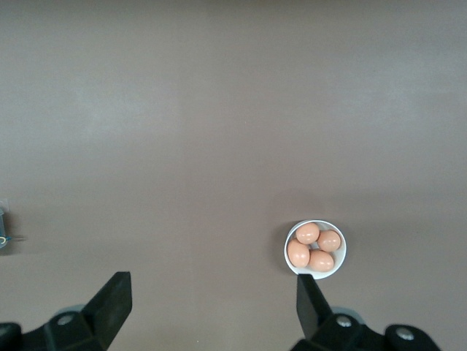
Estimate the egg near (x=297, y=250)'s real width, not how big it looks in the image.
4.1 cm
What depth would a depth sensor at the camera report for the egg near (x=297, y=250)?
54.0 cm
